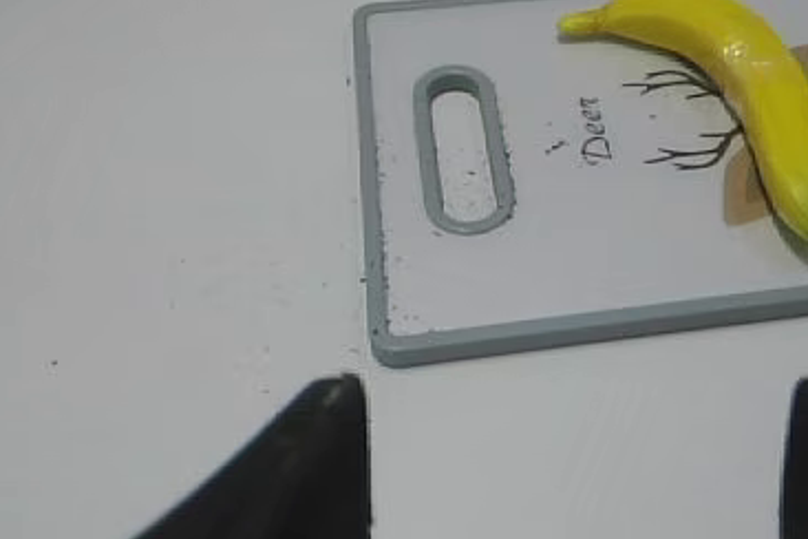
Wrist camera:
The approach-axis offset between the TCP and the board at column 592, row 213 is thirty-five centimetres.
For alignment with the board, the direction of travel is right.
